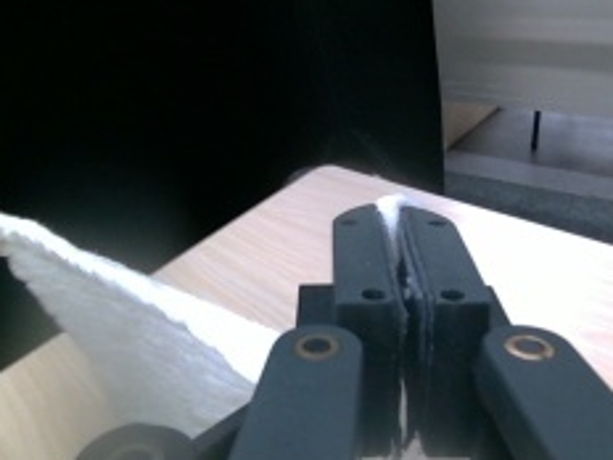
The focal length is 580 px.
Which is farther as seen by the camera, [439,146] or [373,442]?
[439,146]

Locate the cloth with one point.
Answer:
[128,331]

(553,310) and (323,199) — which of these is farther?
(323,199)

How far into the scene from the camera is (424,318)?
7.9 cm

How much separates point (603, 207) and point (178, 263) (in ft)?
4.155

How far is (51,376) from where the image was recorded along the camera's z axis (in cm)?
57.8

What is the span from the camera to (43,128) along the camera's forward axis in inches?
49.78

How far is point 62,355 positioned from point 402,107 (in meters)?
1.027

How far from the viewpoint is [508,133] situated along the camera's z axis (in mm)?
1992

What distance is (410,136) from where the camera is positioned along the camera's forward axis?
144.5 cm

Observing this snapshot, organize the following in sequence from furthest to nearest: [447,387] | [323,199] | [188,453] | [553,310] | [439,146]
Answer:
1. [439,146]
2. [323,199]
3. [553,310]
4. [447,387]
5. [188,453]

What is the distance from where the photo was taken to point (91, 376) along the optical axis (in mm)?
562

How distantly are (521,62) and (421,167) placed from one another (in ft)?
1.355

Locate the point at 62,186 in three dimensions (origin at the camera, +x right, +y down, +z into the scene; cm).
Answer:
(-54.7, -9.9, 131.8)

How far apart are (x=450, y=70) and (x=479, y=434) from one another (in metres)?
1.777

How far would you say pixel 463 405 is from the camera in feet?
0.258

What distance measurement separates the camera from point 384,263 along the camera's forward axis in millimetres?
87

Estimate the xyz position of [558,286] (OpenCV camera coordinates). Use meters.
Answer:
(0.215, 0.048, 0.479)
